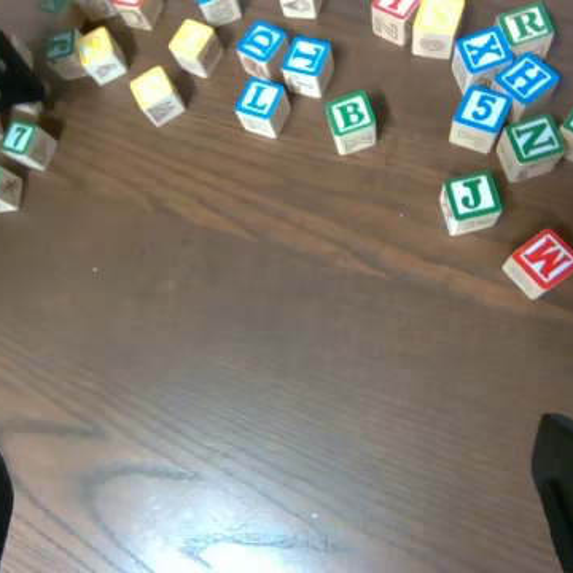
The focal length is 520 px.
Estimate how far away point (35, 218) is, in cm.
46.1
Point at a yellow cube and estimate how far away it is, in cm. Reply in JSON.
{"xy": [153, 89], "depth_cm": 42.2}
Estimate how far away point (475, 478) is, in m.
0.327
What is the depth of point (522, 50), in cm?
35.7
